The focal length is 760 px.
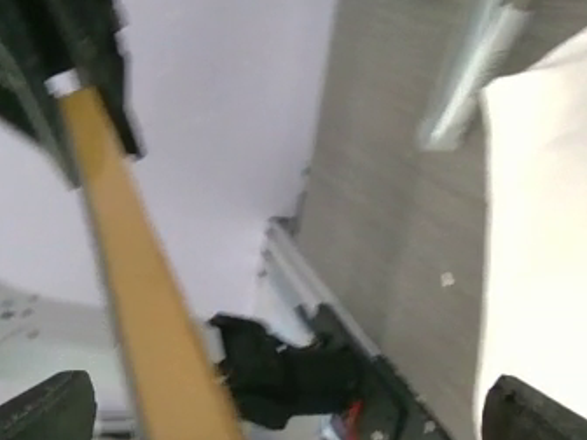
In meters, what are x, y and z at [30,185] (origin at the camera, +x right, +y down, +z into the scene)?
(-0.293, -0.037, 0.850)

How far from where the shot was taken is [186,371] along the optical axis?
0.128 metres

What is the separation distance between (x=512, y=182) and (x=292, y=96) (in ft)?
1.629

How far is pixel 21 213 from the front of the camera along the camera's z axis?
0.857 m

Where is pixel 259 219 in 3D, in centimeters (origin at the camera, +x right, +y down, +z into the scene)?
(-4.3, 0.0, 95.9)

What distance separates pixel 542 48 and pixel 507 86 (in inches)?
1.57

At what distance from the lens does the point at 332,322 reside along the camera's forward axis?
733mm

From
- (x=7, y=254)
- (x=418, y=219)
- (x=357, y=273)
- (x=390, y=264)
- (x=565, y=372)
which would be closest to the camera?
(x=565, y=372)

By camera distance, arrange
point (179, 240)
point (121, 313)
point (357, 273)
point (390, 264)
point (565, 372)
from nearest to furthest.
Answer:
1. point (121, 313)
2. point (565, 372)
3. point (390, 264)
4. point (357, 273)
5. point (179, 240)

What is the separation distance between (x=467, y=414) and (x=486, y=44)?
251 millimetres

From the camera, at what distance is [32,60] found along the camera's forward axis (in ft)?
0.795

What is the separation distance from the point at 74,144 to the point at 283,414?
1.537ft

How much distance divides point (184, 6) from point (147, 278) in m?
0.728

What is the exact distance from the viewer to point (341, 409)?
0.677 meters

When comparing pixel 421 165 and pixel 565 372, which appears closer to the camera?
pixel 565 372

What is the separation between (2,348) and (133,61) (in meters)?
0.412

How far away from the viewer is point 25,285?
88.8cm

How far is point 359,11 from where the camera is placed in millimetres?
740

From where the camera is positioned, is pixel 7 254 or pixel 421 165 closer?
pixel 421 165

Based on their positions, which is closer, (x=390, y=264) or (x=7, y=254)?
(x=390, y=264)

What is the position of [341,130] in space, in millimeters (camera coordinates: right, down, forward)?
(48, -89, 767)

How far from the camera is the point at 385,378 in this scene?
624 mm

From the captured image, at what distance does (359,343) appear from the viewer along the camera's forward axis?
68.0cm
